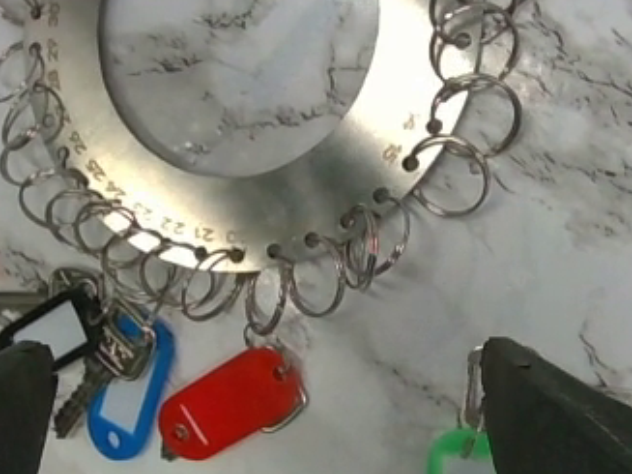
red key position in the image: (230, 403)
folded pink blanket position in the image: can't see any folded pink blanket
